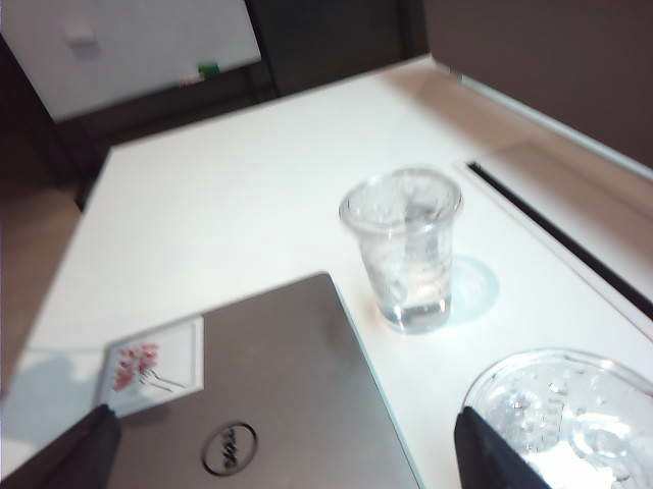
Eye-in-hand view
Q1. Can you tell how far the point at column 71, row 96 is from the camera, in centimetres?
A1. about 243.4 centimetres

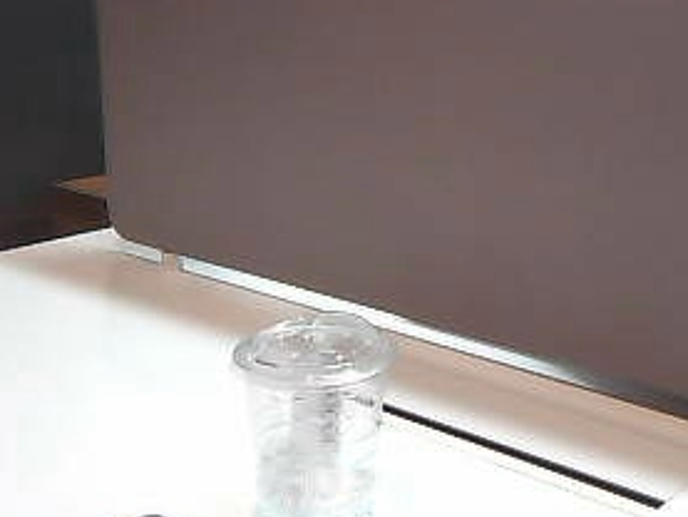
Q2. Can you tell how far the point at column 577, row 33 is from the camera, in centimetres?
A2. about 83.0 centimetres

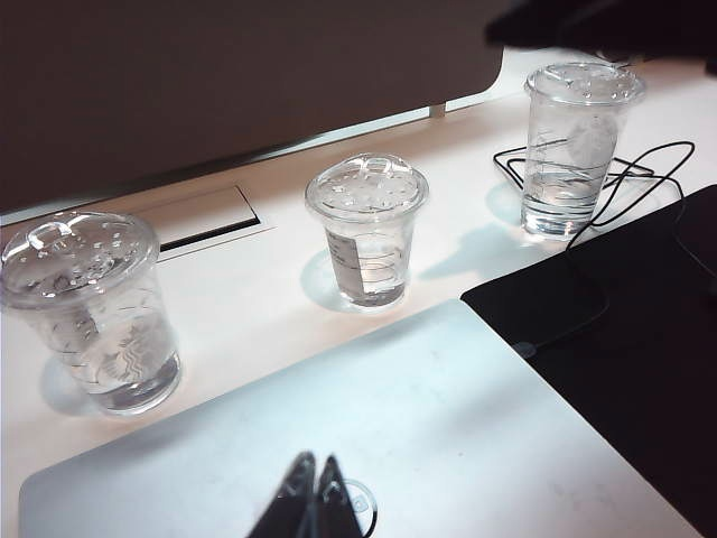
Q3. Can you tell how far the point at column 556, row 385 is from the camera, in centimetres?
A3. about 36.4 centimetres

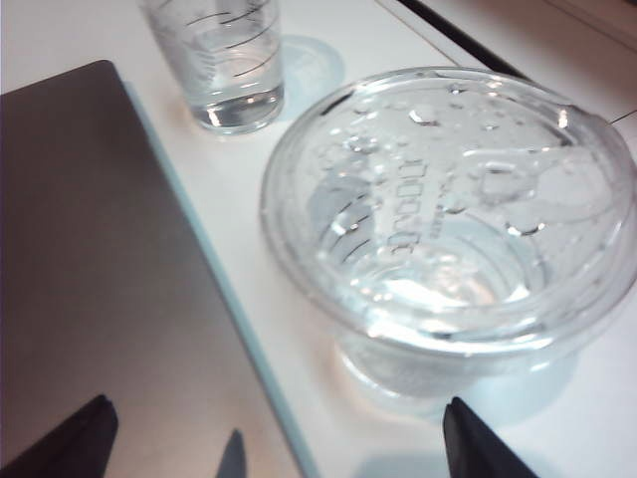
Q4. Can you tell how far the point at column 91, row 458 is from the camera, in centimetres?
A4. about 8.5 centimetres

